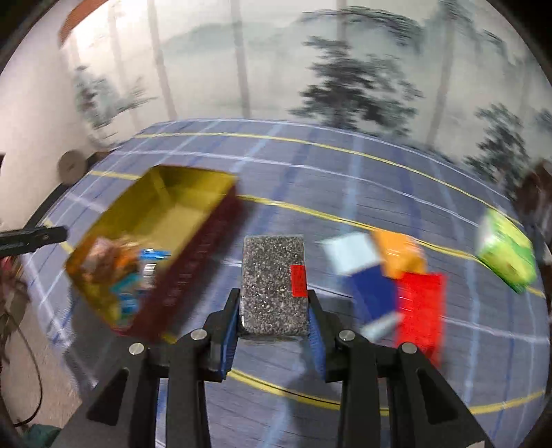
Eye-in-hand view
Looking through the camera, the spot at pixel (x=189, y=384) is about 50 mm away.
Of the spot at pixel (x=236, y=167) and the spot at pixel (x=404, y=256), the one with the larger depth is the spot at pixel (x=236, y=167).
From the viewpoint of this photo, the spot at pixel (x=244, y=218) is 283 mm away.
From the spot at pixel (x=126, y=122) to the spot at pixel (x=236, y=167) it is 1609 mm.
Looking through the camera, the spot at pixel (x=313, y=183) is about 328 mm away.
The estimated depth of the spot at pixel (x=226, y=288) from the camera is 217 mm.
